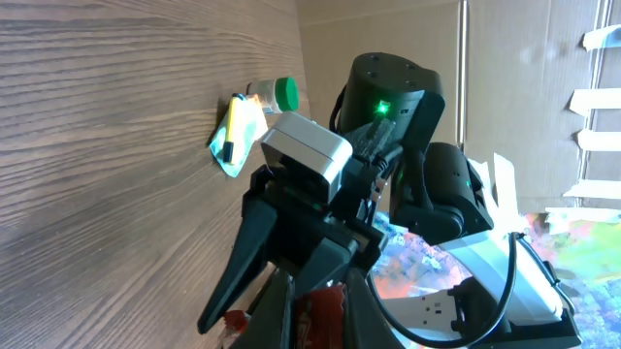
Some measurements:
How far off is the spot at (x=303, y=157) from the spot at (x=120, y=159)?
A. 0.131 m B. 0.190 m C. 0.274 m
C. 0.274 m
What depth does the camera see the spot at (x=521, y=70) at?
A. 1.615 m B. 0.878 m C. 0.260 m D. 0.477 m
B. 0.878 m
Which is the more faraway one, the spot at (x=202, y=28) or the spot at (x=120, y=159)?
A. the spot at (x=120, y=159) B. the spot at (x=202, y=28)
B. the spot at (x=202, y=28)
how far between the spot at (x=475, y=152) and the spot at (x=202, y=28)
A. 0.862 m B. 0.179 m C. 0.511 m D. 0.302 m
A. 0.862 m
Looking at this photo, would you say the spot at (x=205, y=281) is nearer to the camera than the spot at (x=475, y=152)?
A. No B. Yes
B. Yes
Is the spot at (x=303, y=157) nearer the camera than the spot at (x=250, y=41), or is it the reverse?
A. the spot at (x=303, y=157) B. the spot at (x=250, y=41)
A. the spot at (x=303, y=157)
